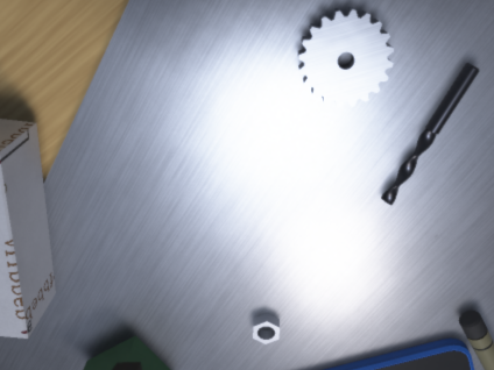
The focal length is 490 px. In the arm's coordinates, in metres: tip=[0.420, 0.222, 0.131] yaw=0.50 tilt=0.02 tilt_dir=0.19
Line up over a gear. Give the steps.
Gear: pixel (337, 42)
Where the gripper would land: (302, 139)
Gap right in the image ≈ 0.012 m
Gap up in the image ≈ 0.039 m
Image right, in the arm's axes = (cos(yaw), sin(yaw)) = (cos(0.50), sin(0.50)) = (0.878, 0.479)
Image up, in the arm's axes = (-sin(yaw), cos(yaw)) = (-0.479, 0.878)
Move = gap right × image right + gap up × image up = 0.012 × (0.878, 0.479) + 0.039 × (-0.479, 0.878) = (-0.008, 0.040) m
Target = tip + move = (0.420, 0.222) + (-0.008, 0.040) = (0.412, 0.262) m
Length of the move = √((-0.008)² + 0.040²) = 0.041 m
Already lined up (within 0.02 m)? 0.041 ≥ 0.02, so no
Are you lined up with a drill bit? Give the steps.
Drill bit: pixel (433, 128)
Where the gripper would land: (302, 139)
Gap right in the image ≈ 0.051 m
Gap up in the image ≈ 0.005 m
Image right, in the arm's axes = (cos(yaw), sin(yaw)) = (cos(0.50), sin(0.50)) = (0.878, 0.479)
Image up, in the arm's axes = (-sin(yaw), cos(yaw)) = (-0.479, 0.878)
Move = gap right × image right + gap up × image up = 0.051 × (0.878, 0.479) + 0.005 × (-0.479, 0.878) = (0.042, 0.029) m
Target = tip + move = (0.420, 0.222) + (0.042, 0.029) = (0.462, 0.251) m
Length of the move = √(0.042² + 0.029²) = 0.051 m
Lined up (within 0.02 m)? 0.051 ≥ 0.02, so no
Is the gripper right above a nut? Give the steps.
Nut: pixel (266, 334)
Where the gripper would land: (302, 139)
Gap right in the image ≈ -0.018 m
Gap up in the image ≈ -0.101 m
Image right, in the arm's axes = (cos(yaw), sin(yaw)) = (cos(0.50), sin(0.50)) = (0.878, 0.479)
Image up, in the arm's axes = (-sin(yaw), cos(yaw)) = (-0.479, 0.878)
Move = gap right × image right + gap up × image up = -0.018 × (0.878, 0.479) + (-0.101) × (-0.479, 0.878) = (0.033, -0.097) m
Target = tip + move = (0.420, 0.222) + (0.033, -0.097) = (0.453, 0.125) m
Length of the move = √(0.033² + (-0.097)²) = 0.102 m
Lined up (within 0.02 m)? 0.102 ≥ 0.02, so no
